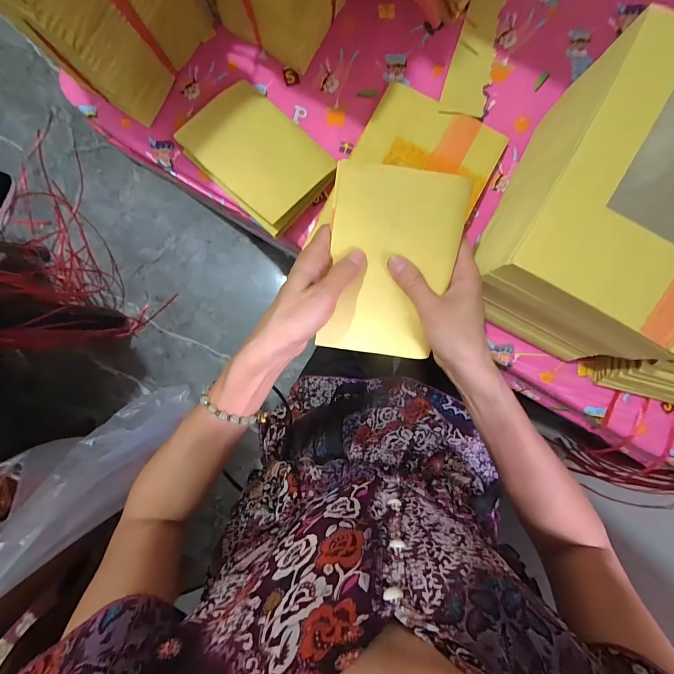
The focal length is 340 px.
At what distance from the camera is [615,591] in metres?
0.273

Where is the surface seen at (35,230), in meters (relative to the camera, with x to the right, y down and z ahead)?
(-1.050, -0.372, 1.191)

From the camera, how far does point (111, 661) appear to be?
19.7 centimetres

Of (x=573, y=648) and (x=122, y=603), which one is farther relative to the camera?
(x=122, y=603)

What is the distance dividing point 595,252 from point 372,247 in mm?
173

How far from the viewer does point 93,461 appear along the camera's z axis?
602 millimetres

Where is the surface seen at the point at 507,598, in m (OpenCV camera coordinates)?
(0.113, 0.174, 0.227)

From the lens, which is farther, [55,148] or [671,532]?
[55,148]

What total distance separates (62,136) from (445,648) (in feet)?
5.445

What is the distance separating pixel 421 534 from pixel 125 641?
216mm

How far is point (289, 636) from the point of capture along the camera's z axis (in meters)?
0.190

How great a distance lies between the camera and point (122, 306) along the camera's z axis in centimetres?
120.2

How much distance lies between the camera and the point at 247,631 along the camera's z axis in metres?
0.203

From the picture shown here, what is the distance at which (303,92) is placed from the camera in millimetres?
433

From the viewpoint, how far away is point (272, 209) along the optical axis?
41.4 cm

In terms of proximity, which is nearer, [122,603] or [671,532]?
[122,603]

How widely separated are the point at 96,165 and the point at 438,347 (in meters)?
1.411

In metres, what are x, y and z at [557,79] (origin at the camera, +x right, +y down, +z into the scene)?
(0.269, -0.315, 0.419)

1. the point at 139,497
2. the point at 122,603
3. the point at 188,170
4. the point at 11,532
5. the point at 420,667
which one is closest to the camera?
the point at 420,667

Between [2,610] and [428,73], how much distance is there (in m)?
0.937

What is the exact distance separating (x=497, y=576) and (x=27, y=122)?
1821 millimetres

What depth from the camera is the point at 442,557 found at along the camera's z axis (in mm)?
257

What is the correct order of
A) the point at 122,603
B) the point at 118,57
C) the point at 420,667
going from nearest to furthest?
the point at 420,667, the point at 122,603, the point at 118,57
